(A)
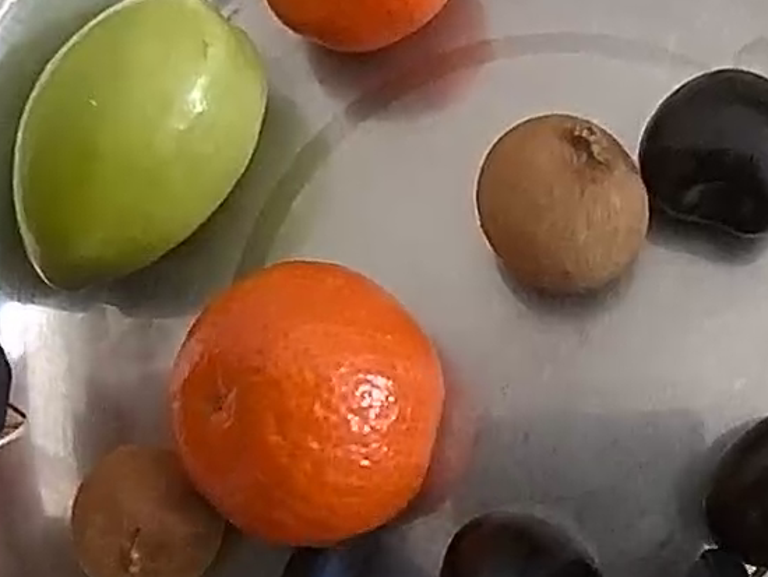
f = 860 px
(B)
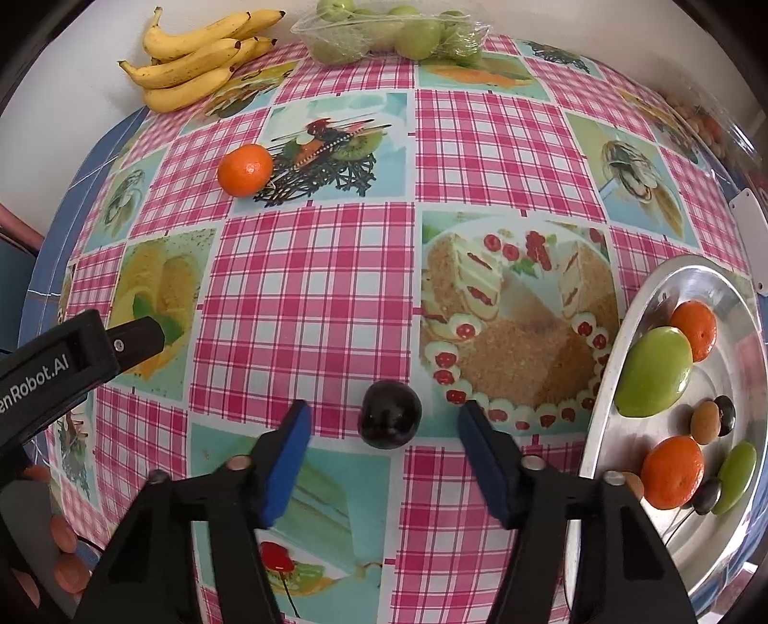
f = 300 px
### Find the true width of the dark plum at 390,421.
0.9 in

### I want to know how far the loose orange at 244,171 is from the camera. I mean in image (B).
5.6 in

